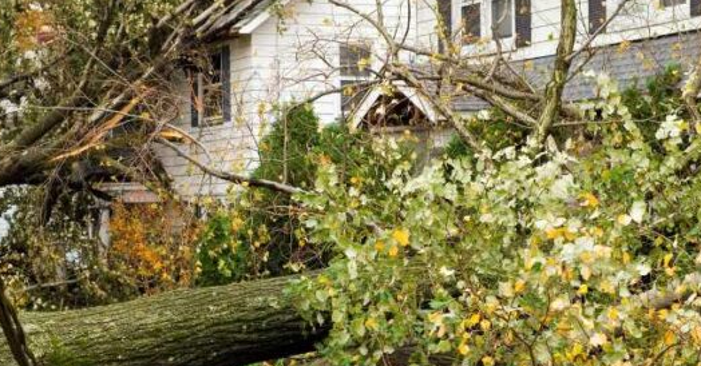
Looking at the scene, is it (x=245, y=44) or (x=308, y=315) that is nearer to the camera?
(x=308, y=315)

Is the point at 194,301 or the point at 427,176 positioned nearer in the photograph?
the point at 427,176

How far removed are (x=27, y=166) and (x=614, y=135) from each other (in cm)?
944

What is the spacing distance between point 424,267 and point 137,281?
30.0 feet

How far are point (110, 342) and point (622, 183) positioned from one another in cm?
320

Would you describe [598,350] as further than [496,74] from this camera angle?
No

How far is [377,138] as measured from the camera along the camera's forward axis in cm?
1265

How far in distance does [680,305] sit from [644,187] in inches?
44.5

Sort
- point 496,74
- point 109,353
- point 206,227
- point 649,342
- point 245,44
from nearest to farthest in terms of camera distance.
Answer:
point 649,342 < point 109,353 < point 496,74 < point 206,227 < point 245,44

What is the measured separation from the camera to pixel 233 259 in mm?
14903

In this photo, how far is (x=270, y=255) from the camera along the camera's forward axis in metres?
16.2

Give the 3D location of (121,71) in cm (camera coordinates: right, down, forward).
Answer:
(-283, -138, 1610)

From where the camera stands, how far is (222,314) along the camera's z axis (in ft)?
27.6

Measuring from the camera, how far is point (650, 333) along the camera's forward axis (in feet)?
21.2

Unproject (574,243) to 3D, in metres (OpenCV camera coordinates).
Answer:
(0.92, 0.25, 5.39)

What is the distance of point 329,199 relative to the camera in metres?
7.62

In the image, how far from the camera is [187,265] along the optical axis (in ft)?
51.7

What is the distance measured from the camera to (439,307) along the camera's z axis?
20.5 feet

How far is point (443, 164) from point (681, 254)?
4.45 ft

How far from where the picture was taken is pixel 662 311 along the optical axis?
18.7ft

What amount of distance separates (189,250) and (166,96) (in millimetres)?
1850

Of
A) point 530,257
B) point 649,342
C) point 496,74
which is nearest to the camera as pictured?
point 530,257

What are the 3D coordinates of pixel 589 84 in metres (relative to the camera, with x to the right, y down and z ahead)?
(2.71, -1.11, 14.93)
